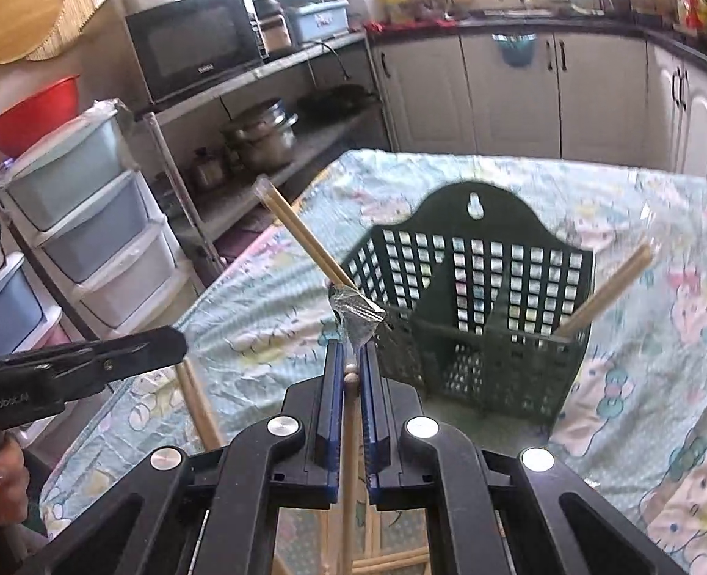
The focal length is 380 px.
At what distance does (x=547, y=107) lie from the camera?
130.8 cm

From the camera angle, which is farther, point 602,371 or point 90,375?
point 602,371

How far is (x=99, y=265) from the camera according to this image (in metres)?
0.750

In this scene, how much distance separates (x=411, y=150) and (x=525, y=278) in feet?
5.543

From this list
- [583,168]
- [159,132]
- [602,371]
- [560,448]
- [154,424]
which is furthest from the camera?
[159,132]

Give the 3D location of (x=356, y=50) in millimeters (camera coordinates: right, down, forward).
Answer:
(14, -1087, 1480)

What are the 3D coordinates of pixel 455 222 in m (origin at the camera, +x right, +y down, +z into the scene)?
(0.073, -0.045, 0.258)

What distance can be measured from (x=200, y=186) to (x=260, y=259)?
2.734ft

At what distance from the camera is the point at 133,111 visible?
2.529 feet

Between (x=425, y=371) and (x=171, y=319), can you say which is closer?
(x=425, y=371)

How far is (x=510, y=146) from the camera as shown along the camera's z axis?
153.2 cm

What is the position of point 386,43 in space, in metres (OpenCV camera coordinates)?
(0.151, -1.100, 1.434)

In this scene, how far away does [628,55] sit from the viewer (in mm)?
957

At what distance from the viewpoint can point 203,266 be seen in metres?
1.051

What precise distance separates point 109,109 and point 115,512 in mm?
890

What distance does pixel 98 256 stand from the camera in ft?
2.440

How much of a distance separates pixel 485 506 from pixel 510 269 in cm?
22.3

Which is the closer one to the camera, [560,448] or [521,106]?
[560,448]

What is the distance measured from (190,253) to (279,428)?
105.8cm

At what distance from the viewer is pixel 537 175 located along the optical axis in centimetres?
50.8

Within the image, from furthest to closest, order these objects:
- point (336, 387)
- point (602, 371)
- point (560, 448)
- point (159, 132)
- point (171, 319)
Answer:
point (171, 319), point (159, 132), point (602, 371), point (560, 448), point (336, 387)

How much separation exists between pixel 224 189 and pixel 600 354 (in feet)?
3.816

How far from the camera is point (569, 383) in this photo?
0.202m
